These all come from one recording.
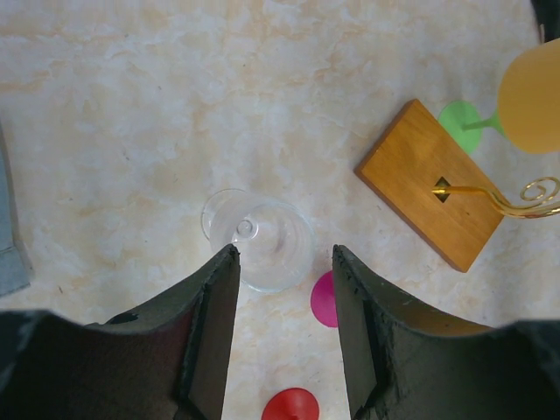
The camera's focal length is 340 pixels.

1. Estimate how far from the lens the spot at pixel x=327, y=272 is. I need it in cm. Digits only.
42.1
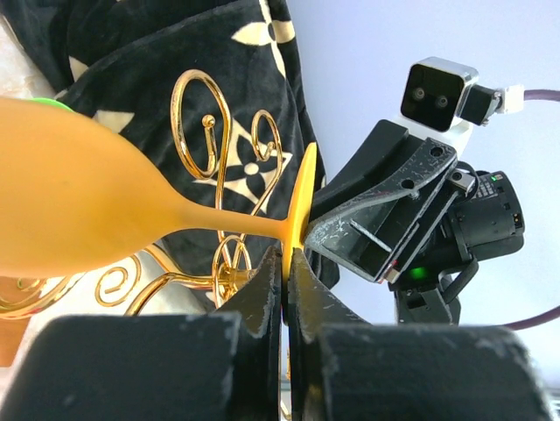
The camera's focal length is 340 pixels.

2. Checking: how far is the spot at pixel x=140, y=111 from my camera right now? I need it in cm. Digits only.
45.6
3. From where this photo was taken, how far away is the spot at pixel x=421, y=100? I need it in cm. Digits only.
24.5
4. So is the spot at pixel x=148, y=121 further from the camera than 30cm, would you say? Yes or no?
Yes
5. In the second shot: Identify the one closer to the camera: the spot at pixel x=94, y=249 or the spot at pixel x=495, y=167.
spot at pixel x=94, y=249
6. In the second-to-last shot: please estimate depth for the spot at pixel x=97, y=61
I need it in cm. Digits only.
33.5
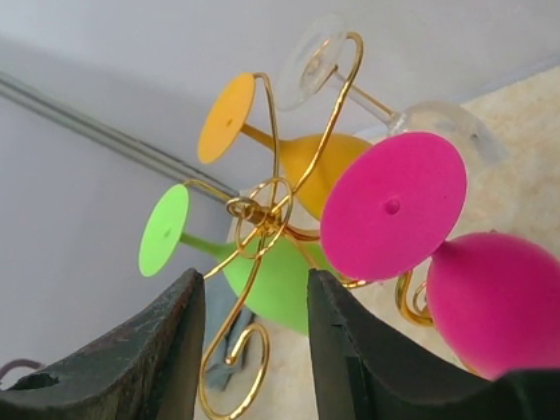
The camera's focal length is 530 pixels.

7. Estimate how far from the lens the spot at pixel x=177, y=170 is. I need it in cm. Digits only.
110.0
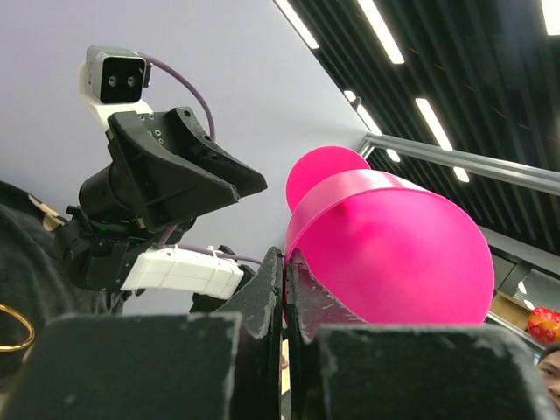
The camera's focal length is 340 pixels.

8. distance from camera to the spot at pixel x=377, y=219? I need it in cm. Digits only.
17.1
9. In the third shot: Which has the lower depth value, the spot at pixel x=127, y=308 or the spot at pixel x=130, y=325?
spot at pixel x=130, y=325
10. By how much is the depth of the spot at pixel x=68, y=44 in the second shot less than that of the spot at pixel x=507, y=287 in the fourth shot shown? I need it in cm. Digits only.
330.6
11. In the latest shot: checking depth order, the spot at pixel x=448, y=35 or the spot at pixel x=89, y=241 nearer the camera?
spot at pixel x=89, y=241
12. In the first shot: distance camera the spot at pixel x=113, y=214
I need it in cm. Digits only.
34.8
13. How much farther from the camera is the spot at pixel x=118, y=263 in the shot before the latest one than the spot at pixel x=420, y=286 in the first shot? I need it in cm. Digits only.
55.0
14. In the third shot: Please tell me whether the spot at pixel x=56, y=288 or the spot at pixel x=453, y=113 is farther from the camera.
spot at pixel x=56, y=288
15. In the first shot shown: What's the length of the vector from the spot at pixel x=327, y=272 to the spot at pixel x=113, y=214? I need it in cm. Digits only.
24.9
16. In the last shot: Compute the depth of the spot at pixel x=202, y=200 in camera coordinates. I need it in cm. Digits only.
26.3
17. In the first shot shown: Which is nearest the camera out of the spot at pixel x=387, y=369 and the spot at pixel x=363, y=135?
spot at pixel x=387, y=369
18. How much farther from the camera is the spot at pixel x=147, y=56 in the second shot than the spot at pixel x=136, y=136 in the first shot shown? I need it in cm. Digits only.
8.6
